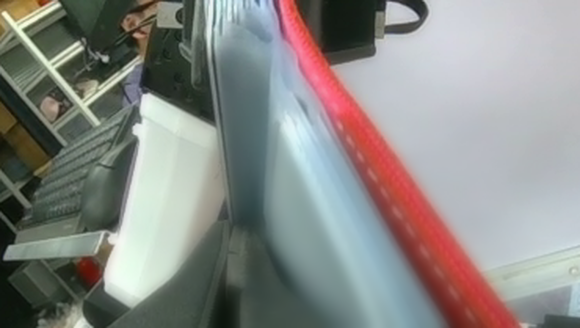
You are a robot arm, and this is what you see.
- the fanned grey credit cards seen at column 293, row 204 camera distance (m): 0.117
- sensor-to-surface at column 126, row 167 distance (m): 0.577
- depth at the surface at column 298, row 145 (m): 0.117
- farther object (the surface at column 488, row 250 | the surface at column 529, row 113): surface at column 488, row 250
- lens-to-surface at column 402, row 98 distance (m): 0.706
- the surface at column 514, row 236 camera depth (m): 0.742
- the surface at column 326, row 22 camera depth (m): 0.213
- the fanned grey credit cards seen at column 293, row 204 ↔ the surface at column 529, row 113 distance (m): 0.591
